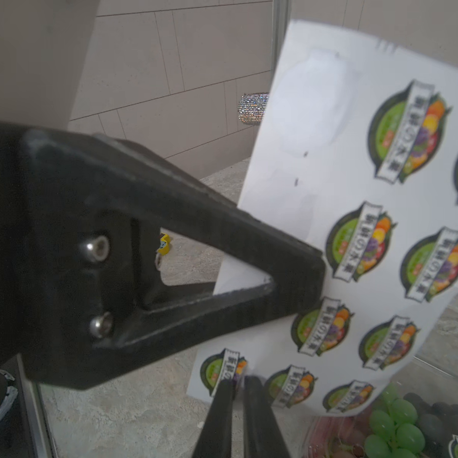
How far must the arm move sideways so the gripper is aligned with the sticker at (407,124)? Give it in cm. Return JSON. Positive means right.
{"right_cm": 4.4}
I'd like the distance from the camera to the sticker at (407,124). Give it in cm. Return JSON.
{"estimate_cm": 6.8}
